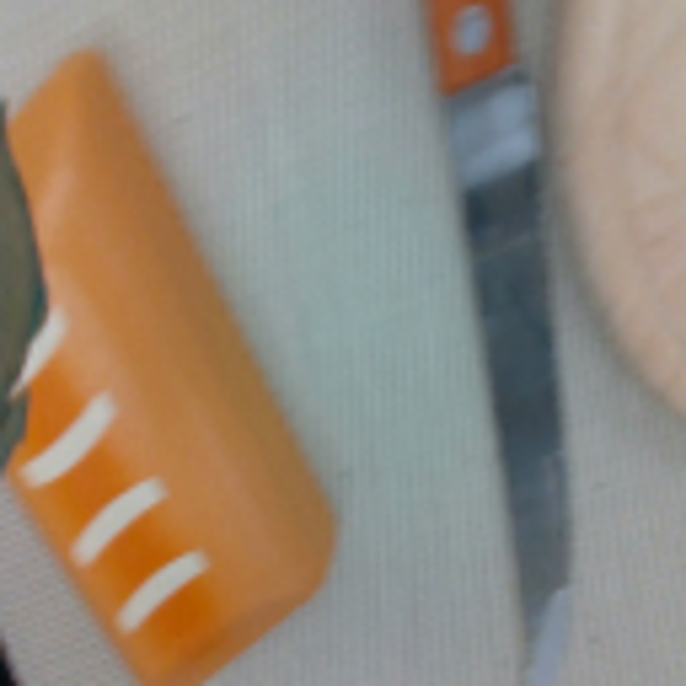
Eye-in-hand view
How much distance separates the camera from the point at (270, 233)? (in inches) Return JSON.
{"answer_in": 5.5}
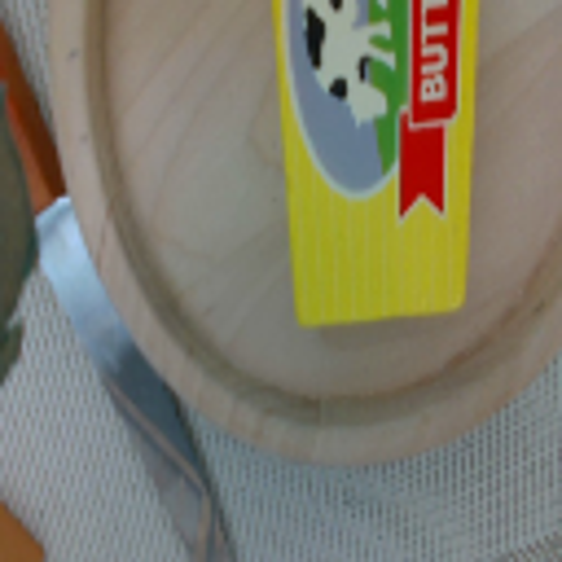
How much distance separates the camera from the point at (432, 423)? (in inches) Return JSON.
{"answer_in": 5.0}
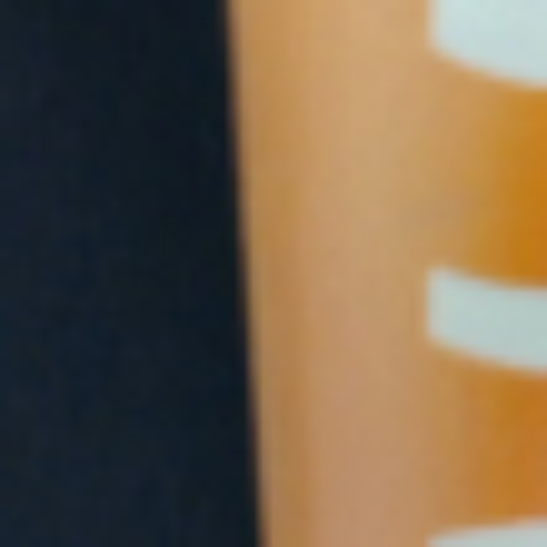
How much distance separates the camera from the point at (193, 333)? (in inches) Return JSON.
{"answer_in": 4.3}
